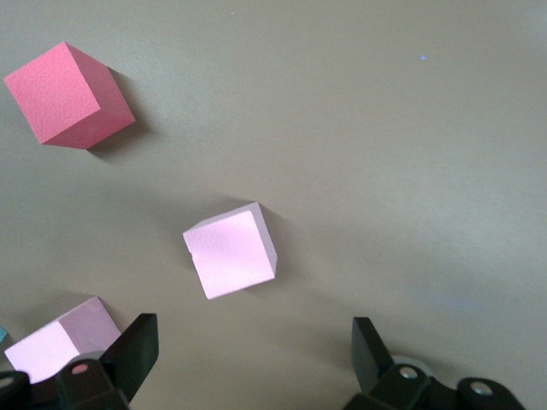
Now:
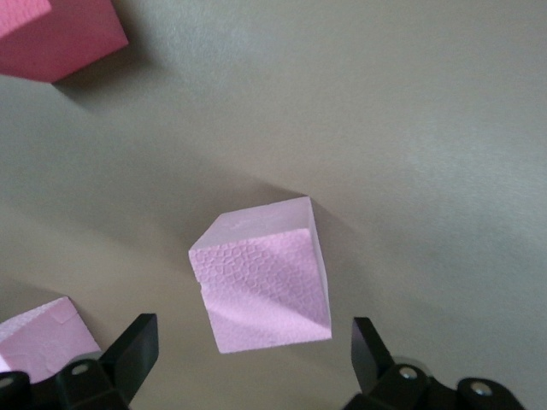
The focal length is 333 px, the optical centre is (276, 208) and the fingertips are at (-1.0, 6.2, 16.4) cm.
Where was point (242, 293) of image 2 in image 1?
[217, 255]
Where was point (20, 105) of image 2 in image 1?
[66, 165]
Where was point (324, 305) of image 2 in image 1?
[267, 257]
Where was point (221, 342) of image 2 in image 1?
[208, 290]
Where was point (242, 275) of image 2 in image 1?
[216, 244]
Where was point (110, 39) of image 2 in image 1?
[125, 120]
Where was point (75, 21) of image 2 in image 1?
[109, 113]
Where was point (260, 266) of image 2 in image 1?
[226, 238]
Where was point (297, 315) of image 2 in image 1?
[251, 265]
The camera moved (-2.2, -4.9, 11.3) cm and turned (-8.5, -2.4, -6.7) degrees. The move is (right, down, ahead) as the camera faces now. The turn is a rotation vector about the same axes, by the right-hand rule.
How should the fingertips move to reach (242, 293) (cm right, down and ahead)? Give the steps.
Same point in image 1: (217, 255)
Lens distortion: small
Corrected for the turn = (217, 255) rotated by (8.5, 2.4, 6.7) degrees = (230, 199)
Parallax in y = 199 - 293 = -94 px
Pixels from centre = 199 - 208 = -9 px
Depth = (focal length * move down - pixels from centre * move ahead) / parallax = (333 * (-4.9) - (-9) * 11.3) / (-94) = (-1631.7 - (-101.7)) / (-94) = -1530 / (-94) = 16.3 cm
Right of the camera = (x - centre x) * depth / focal length = (242 - 276) * 16.3 / 333 = -1.7 cm
Down from the camera = (y - centre y) * depth / focal length = (293 - 208) * 16.3 / 333 = 4.2 cm
Offset = (right, down, depth) - fingertips = (-1.7, 4.2, 16.3) - (-1.0, 6.2, 16.4) = (-0.7, -2.0, -0.1) cm
Between the fingers? no
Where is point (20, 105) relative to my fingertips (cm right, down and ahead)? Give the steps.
Same point in image 1: (66, 165)
Lens distortion: small
Corrected for the turn = (66, 165) rotated by (8.5, 2.4, 6.7) degrees = (87, 91)
Parallax in x = 87 - 20 = 67 px
Pixels from centre = 87 - 276 = -189 px
Depth = (focal length * move right - pixels from centre * move ahead) / parallax = (333 * (-2.2) - (-189) * 11.3) / 67 = (-732.6 - (-2135.7)) / 67 = 1403.1 / 67 = 20.9 cm
Right of the camera: about -16.2 cm
Down from the camera: about -6.6 cm
Offset = (right, down, depth) - fingertips = (-16.2, -6.6, 20.9) - (-1.0, 6.2, 16.4) = (-15.2, -12.8, 4.5) cm
Between the fingers? no
